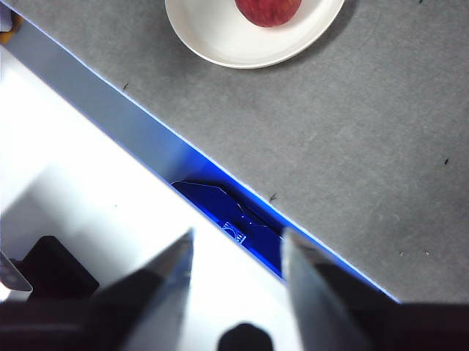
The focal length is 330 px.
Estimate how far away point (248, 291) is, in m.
0.35
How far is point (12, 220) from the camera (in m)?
0.39
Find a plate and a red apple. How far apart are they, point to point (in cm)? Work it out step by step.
Plate: at (212, 27), depth ≈ 37.9 cm
Red apple: at (262, 12), depth ≈ 32.4 cm
Offset in the image plane ≈ 5.4 cm
Depth offset = 37.9 - 32.4 = 5.5 cm
Total distance = sqrt(offset in the image plane^2 + depth offset^2) = sqrt(5.4^2 + 5.5^2) = 7.7 cm
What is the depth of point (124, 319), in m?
0.07
